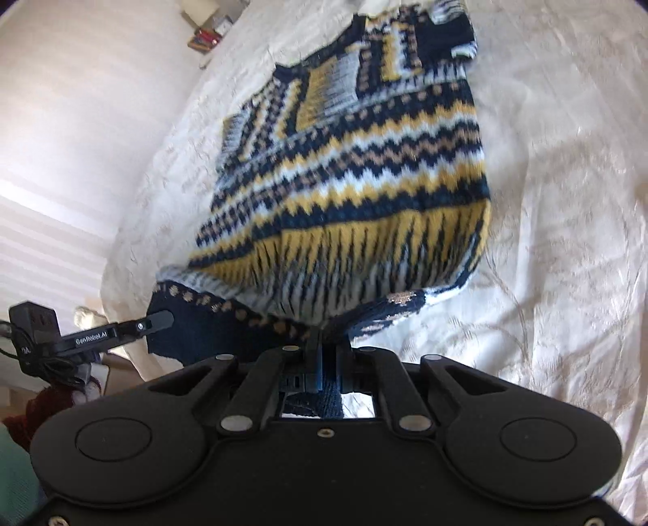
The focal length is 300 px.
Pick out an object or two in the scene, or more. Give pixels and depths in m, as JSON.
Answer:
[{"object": "white embossed bedspread", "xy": [546, 202], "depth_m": 0.151}, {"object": "wall", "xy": [101, 88], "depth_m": 1.091}, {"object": "sweater", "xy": [357, 161], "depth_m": 0.263}]

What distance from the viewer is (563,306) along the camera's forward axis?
0.133 m

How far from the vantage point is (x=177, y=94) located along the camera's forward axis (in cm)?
146.1

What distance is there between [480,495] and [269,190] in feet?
1.133

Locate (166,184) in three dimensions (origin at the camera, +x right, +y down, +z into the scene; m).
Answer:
(-0.382, -0.195, 0.622)

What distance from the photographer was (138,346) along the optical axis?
51.9 cm

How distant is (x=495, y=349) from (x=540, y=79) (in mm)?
222

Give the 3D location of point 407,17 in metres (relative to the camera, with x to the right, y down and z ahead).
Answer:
(0.104, -0.328, 0.284)

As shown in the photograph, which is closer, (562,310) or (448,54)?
(562,310)

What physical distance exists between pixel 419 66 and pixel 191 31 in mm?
2086

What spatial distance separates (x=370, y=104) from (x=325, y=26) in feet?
1.062

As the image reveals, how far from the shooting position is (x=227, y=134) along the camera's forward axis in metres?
0.487

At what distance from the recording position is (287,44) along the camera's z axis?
498 mm

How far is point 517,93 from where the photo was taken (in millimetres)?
183

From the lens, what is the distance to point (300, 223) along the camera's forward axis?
27.8 cm

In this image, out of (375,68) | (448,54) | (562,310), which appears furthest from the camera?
(375,68)

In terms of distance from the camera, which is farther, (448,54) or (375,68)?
(375,68)

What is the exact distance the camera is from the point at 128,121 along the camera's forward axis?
1.267 m
